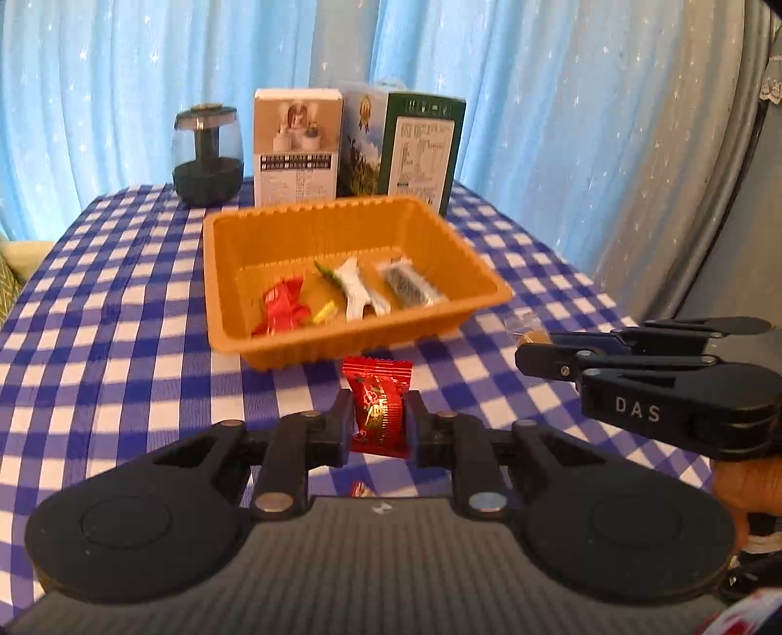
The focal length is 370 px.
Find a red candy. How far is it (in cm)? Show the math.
Position in the image: (379, 382)
Opposite edges: (372, 453), (377, 359)
Apparent span = sqrt((377 - 372)^2 + (453 - 359)^2) = 94 px
True span: about 4.2 cm
Depth = focal length * true span / apparent span = 370 * 4.2 / 94 = 16.5 cm
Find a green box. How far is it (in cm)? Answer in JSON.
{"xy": [400, 137], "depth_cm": 47.0}
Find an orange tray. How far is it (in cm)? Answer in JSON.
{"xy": [253, 247], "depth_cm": 40.9}
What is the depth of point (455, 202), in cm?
66.3
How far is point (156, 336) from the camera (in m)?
0.317
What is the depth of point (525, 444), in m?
0.082
